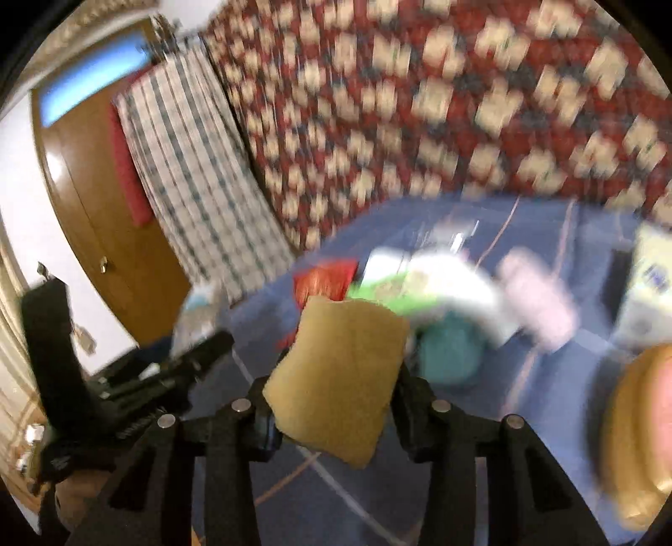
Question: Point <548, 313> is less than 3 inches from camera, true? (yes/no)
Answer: No.

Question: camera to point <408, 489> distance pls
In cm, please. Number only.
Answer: 11.8

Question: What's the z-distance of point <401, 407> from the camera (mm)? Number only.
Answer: 81

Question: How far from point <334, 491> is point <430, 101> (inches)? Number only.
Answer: 19.4

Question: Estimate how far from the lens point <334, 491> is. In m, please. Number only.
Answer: 0.131

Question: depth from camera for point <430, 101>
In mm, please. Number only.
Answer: 312

